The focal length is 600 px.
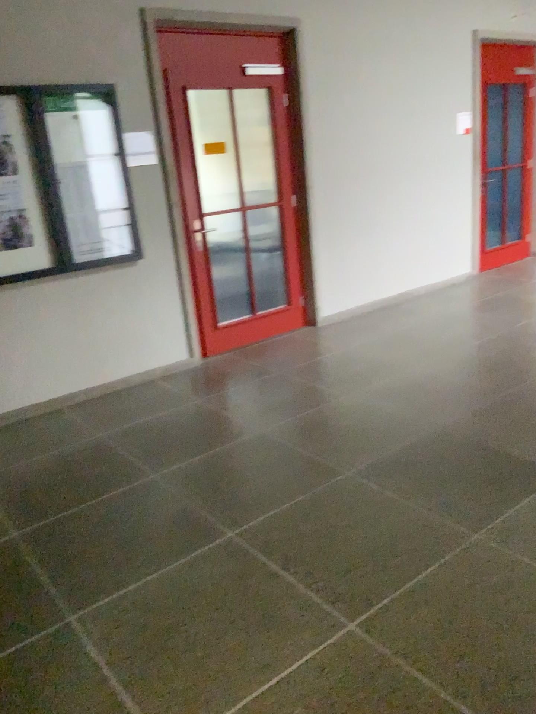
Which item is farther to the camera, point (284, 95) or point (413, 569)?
point (284, 95)

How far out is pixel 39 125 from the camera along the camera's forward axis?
3637 millimetres

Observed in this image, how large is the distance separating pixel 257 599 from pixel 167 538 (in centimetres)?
55

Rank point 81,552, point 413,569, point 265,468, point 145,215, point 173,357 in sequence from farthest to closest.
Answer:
point 173,357 > point 145,215 > point 265,468 > point 81,552 > point 413,569

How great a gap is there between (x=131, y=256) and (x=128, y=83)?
1.14 metres

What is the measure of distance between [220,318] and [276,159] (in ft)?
4.56

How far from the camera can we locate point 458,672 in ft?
5.63

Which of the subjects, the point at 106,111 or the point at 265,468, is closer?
the point at 265,468

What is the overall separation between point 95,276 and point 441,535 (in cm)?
282

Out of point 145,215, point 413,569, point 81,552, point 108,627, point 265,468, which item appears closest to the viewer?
point 108,627

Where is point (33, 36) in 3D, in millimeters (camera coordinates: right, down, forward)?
(-1389, -1865, 3545)

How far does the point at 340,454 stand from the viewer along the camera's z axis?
305 centimetres

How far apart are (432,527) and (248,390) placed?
1861 mm

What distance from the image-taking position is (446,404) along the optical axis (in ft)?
11.6

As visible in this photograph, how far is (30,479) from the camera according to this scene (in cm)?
306

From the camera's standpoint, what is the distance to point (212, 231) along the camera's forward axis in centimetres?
468

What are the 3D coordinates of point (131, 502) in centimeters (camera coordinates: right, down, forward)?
(-63, 71, 276)

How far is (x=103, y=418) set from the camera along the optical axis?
3.77 meters

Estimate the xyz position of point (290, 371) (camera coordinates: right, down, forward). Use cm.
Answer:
(17, 16, 430)

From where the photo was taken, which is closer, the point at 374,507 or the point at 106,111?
the point at 374,507

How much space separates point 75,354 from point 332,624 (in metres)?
2.77

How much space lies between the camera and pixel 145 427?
3.60m

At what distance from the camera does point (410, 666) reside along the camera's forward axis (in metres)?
1.75
